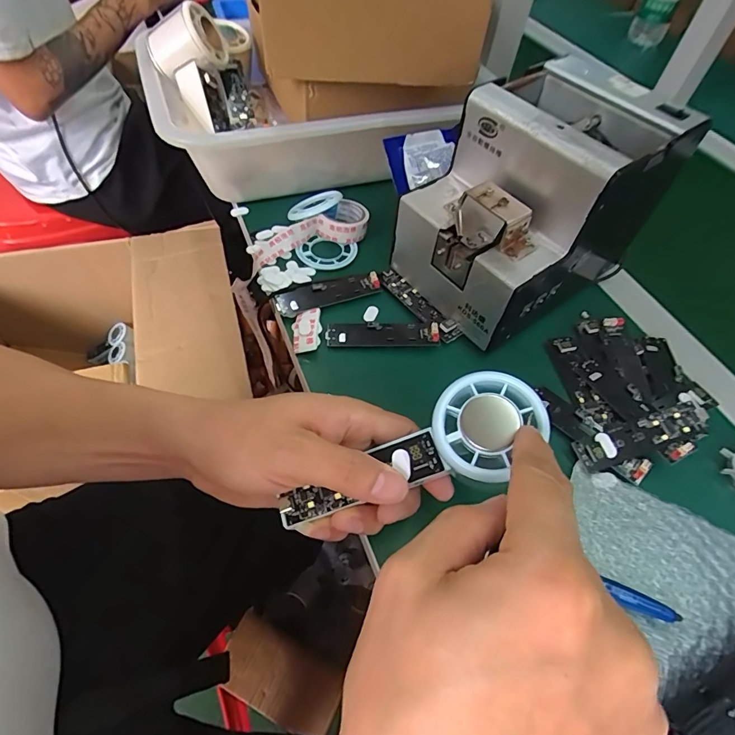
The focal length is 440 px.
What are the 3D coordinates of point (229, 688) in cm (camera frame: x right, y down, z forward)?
(-21.0, 48.8, 66.5)

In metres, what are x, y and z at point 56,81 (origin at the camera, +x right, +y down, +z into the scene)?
(-0.478, -0.440, 0.673)

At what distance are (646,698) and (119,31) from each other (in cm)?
99.8

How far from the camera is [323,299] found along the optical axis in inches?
14.92

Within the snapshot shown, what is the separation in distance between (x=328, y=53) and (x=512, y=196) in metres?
0.203

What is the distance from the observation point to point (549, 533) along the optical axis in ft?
0.460

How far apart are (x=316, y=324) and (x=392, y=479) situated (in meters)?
0.167

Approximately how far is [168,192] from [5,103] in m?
0.269

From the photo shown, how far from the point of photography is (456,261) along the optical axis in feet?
1.086

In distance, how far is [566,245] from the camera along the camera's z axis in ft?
1.015

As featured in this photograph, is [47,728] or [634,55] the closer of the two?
[47,728]

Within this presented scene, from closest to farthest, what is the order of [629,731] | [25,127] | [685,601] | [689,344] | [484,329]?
[629,731], [685,601], [484,329], [689,344], [25,127]

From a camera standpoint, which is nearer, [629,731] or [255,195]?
[629,731]

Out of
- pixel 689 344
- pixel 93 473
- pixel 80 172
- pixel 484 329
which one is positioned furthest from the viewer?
pixel 80 172

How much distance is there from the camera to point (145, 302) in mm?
794

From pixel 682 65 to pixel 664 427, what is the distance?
550mm

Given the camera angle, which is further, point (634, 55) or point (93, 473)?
point (634, 55)

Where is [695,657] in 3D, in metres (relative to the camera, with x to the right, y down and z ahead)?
(0.181, 0.160, 0.242)

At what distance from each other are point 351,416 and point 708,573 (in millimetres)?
237

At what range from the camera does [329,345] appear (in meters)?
0.358

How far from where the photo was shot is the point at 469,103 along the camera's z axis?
0.318 metres

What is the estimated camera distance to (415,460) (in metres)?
0.236

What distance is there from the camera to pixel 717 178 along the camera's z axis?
0.612 m
